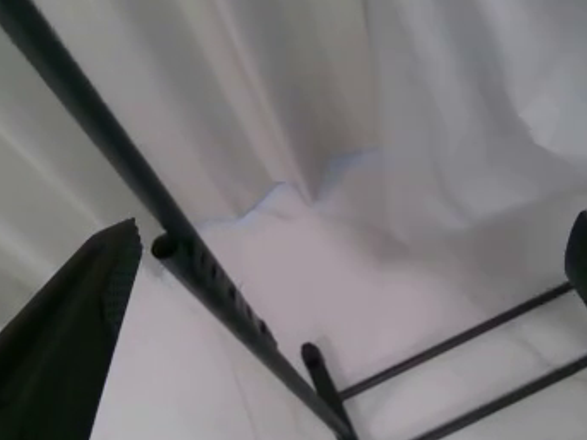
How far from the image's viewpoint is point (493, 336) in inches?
40.92

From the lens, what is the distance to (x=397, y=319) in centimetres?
111.2

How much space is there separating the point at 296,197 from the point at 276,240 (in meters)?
0.13

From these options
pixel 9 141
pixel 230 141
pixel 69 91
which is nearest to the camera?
pixel 69 91

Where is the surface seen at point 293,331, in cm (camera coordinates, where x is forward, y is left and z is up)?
(115.9, 0.1, -23.5)

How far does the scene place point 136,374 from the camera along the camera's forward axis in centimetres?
120.2

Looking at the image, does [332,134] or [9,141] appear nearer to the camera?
[9,141]

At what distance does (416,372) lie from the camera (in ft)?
3.41

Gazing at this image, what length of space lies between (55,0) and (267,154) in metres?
0.54

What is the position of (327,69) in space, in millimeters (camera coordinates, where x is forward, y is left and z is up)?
(1175, -71, 314)

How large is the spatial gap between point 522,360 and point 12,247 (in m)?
1.06

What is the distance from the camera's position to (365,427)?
39.63 inches

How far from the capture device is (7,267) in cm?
124.8

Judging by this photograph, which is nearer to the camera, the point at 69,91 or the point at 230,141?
the point at 69,91

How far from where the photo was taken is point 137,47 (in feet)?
3.20

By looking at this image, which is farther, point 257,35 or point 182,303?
point 182,303

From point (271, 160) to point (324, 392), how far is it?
1.779ft

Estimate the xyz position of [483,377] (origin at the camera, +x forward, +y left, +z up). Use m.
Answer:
(1.001, -0.350, -0.292)

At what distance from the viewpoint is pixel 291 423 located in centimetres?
105.4

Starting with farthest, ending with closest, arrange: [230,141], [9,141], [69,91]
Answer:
[230,141] → [9,141] → [69,91]

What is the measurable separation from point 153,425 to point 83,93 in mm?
955

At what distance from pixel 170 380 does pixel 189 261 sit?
0.80 m

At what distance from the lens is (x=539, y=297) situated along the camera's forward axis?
105.8 centimetres
